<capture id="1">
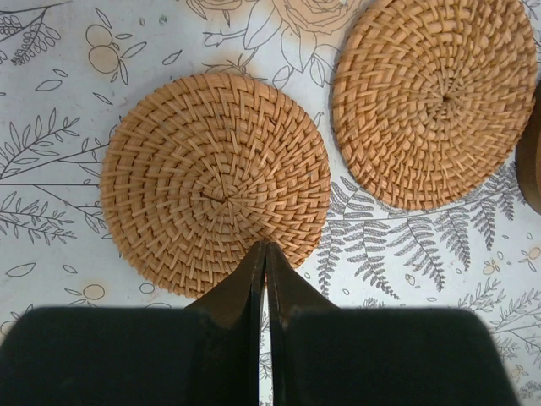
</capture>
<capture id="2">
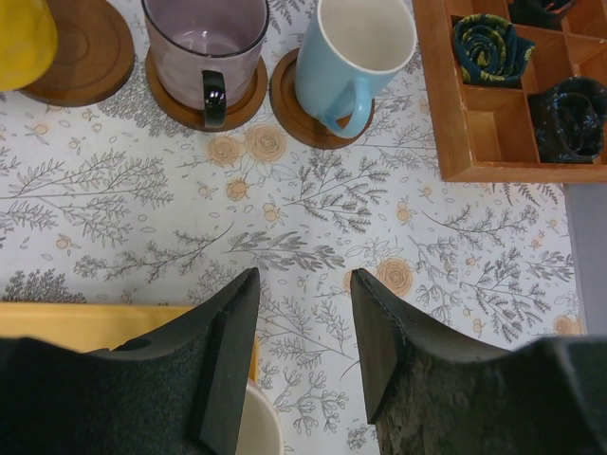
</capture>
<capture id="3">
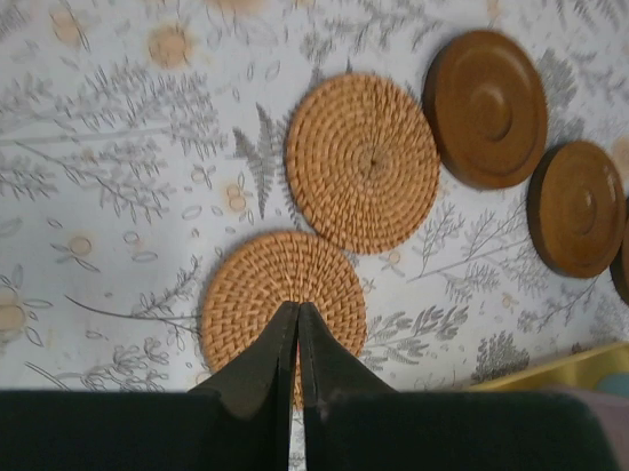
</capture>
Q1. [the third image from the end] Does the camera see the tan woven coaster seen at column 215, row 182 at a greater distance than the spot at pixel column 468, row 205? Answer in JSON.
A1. {"estimate": false}

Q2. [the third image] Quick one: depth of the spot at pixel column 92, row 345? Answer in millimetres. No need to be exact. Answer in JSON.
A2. {"estimate_mm": 202}

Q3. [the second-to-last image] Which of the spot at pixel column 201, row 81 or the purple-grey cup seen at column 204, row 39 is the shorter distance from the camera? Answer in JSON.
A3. {"estimate": "spot at pixel column 201, row 81"}

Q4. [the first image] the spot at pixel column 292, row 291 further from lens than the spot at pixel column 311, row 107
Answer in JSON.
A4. {"estimate": false}

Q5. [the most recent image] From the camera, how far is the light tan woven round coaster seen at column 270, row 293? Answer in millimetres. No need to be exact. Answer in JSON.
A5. {"estimate_mm": 237}

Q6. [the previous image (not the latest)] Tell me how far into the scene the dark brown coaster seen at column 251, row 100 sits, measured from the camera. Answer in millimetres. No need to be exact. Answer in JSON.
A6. {"estimate_mm": 347}

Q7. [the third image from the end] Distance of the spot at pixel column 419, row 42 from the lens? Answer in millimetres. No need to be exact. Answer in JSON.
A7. {"estimate_mm": 141}

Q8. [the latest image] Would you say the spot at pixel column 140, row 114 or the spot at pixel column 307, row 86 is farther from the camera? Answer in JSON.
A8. {"estimate": "spot at pixel column 307, row 86"}

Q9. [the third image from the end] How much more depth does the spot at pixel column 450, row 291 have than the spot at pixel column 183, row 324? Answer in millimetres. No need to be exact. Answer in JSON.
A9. {"estimate_mm": 161}

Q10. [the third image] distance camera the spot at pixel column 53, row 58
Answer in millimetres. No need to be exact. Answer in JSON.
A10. {"estimate_mm": 198}

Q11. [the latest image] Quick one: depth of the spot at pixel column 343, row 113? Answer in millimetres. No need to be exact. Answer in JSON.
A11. {"estimate_mm": 261}

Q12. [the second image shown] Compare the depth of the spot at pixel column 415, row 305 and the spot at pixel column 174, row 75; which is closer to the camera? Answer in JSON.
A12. {"estimate": "spot at pixel column 174, row 75"}

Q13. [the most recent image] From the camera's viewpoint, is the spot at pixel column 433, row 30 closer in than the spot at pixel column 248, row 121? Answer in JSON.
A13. {"estimate": false}

